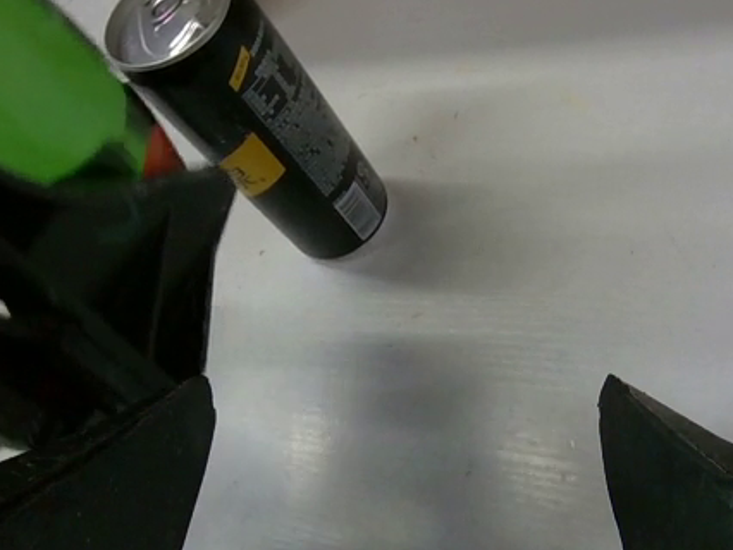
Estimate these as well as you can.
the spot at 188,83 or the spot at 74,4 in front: The spot at 188,83.
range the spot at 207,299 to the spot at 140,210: 34mm.
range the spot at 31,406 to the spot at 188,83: 130mm.
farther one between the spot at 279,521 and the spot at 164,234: The spot at 279,521.
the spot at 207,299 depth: 207mm.
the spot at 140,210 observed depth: 186mm.
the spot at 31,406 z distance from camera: 163mm.
